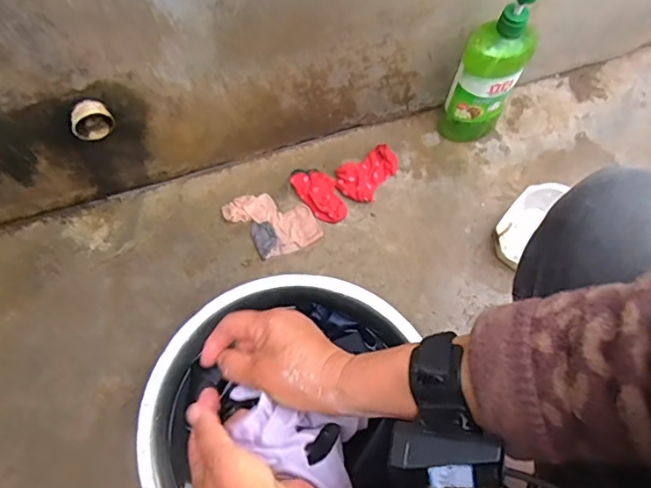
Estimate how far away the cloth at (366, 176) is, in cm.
83.3
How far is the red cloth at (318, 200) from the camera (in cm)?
81.5
